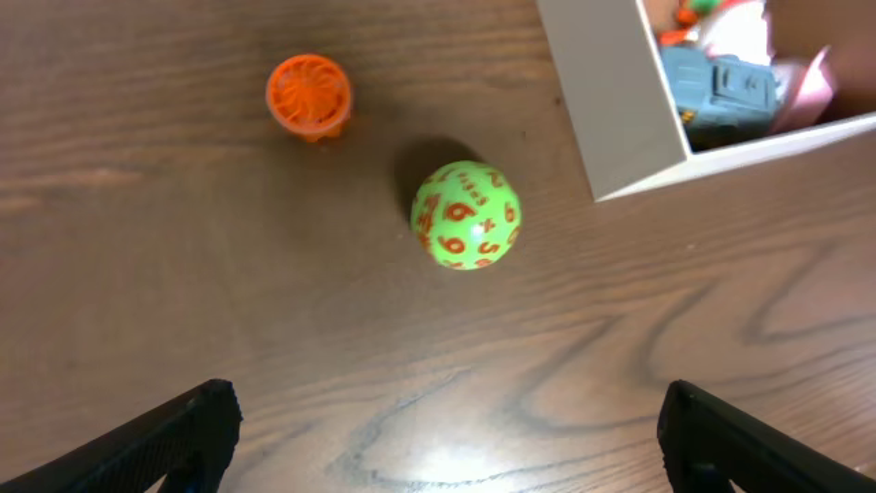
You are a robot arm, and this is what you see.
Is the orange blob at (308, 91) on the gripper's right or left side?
Left.

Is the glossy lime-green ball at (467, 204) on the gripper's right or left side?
Right.

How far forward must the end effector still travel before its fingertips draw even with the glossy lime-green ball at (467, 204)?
Roughly 15.9 cm.

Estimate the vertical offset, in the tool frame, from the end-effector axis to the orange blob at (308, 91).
3.7 cm up.

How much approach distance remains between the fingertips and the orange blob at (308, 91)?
Roughly 22.7 cm.

